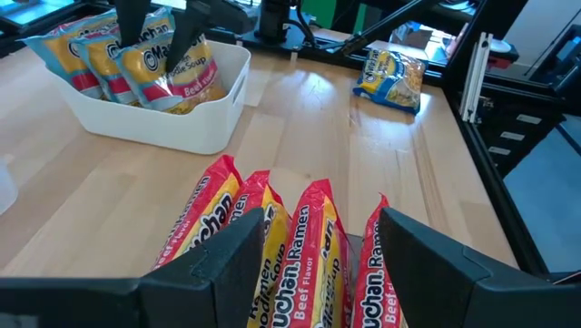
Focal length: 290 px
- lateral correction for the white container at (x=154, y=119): left
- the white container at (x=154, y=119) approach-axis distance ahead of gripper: 9 inches
